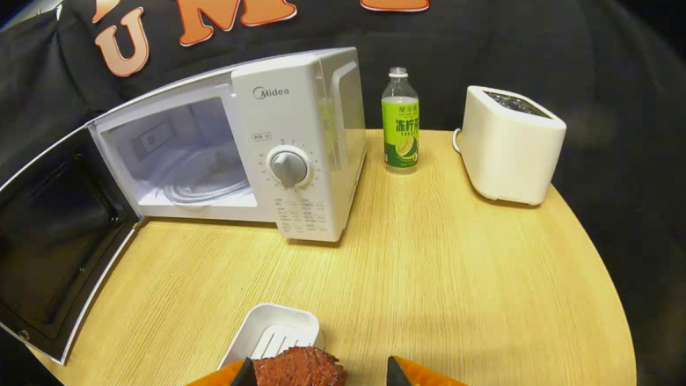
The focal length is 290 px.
> In terms of distance to the camera, which is greater: the surface at (257, 142) or the surface at (103, 203)? Tell me briefly.
Looks like the surface at (103, 203).
> Would the surface at (255, 75) be more than 10 centimetres from the camera in this shot? Return a boolean.
True
> The surface at (154, 158) — depth? (Unit: cm) Round it. Answer in a sentence.
The surface at (154, 158) sits about 47 centimetres away.
> From where the camera stands, is the surface at (324, 32) or the surface at (339, 117) closer? Tell me briefly.
The surface at (339, 117), it seems.
> Along the viewing direction, how far away is the surface at (531, 273)? (Unit: cm) Round it. Answer in a sentence.
It's about 27 centimetres away.
> Kindly provide the distance between the surface at (324, 32) and the surface at (531, 273). (Unit: cm) Round it. Tell me briefly.
approx 69 centimetres
> How far are the surface at (339, 117) and the surface at (154, 158) from each other? (Unit: cm) Round it. Tell me briefly.
~40 centimetres
